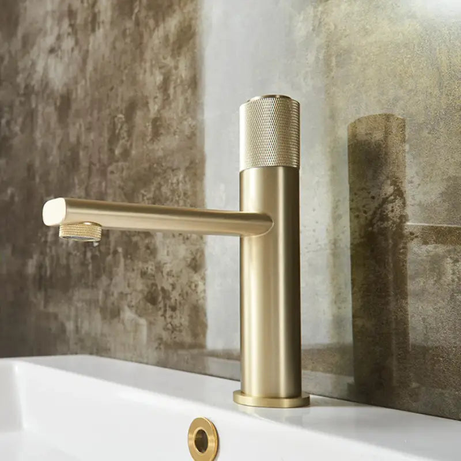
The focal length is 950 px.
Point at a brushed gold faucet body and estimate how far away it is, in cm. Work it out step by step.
Pixel: (257, 245)
Endpoints: (241, 107), (294, 404)
Size in pixels = sqrt((294 - 241)^2 + (404 - 107)^2) = 302 px
Physical size: about 18.5 cm
Distance from the camera = focal length * physical size / size in pixels = 950 * 18.5 / 302 = 58.2 cm
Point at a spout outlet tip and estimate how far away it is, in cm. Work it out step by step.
Pixel: (80, 231)
Endpoints: (59, 231), (101, 232)
Size in pixels = sqrt((101 - 59)^2 + (232 - 231)^2) = 42 px
Physical size: about 2.3 cm
Distance from the camera = focal length * physical size / size in pixels = 950 * 2.3 / 42 = 52.0 cm
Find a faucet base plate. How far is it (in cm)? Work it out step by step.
Pixel: (271, 400)
Endpoints: (234, 399), (309, 402)
Size in pixels = sqrt((309 - 234)^2 + (402 - 399)^2) = 75 px
Physical size: about 4.5 cm
Distance from the camera = focal length * physical size / size in pixels = 950 * 4.5 / 75 = 57.0 cm
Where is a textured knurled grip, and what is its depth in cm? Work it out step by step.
Pixel: (269, 132)
Endpoints: (265, 166), (274, 95)
Size in pixels = sqrt((274 - 265)^2 + (166 - 95)^2) = 72 px
Physical size: about 4.4 cm
Distance from the camera = focal length * physical size / size in pixels = 950 * 4.4 / 72 = 58.1 cm
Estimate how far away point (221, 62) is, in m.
0.752
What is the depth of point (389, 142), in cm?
59.4
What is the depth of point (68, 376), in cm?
72.0
